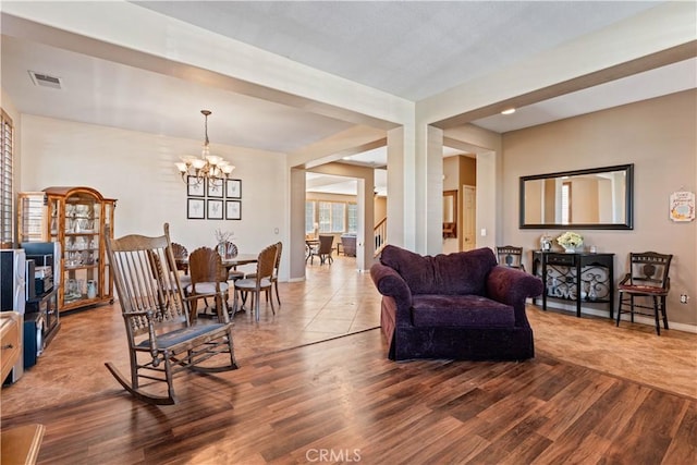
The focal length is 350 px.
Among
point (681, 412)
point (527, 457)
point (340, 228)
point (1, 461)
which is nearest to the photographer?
point (1, 461)

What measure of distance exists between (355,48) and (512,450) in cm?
303

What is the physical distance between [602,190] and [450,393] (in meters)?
3.83

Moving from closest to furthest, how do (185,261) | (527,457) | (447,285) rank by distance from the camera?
(527,457), (447,285), (185,261)

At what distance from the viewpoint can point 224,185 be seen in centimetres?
653

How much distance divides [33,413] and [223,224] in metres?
4.62

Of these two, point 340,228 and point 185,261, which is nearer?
point 185,261

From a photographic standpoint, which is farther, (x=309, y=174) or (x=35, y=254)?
(x=309, y=174)

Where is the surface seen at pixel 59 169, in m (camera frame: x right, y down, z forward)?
(-4.09, -0.89, 4.95)

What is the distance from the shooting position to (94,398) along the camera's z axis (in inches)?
91.8

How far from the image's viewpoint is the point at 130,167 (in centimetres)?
553

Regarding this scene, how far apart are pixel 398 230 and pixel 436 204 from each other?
55 cm

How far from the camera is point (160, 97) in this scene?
4074 mm

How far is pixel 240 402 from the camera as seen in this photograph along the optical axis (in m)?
2.27

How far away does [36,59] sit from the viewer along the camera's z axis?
10.3 ft

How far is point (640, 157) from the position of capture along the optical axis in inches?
168

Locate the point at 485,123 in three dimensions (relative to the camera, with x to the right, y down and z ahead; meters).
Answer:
(1.99, -1.59, 5.10)

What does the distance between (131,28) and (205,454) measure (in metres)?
2.70

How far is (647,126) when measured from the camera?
165 inches

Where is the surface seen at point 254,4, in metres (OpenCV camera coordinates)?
(-0.64, -1.56, 2.39)

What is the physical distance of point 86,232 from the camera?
16.0 feet

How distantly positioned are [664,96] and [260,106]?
4.77 meters
